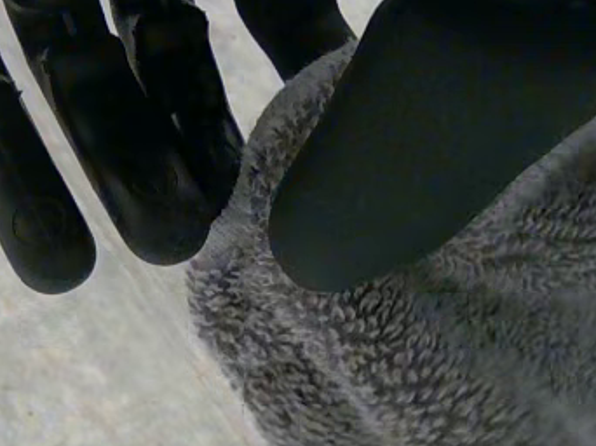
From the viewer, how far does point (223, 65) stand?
0.722 metres

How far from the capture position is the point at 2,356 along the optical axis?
0.579 m

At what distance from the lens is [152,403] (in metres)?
0.620

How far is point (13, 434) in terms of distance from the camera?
1.864 feet

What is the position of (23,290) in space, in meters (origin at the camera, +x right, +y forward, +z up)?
(-0.248, 0.597, -0.060)

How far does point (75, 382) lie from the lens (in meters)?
0.598

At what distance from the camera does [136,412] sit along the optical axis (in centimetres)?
61.2

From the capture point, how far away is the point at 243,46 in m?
0.735

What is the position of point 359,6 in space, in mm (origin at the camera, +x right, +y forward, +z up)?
(69, 805, 246)

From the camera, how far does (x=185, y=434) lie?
62.5 cm

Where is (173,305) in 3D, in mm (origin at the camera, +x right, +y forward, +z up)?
(-120, 647, -80)

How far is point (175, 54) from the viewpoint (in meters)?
0.141
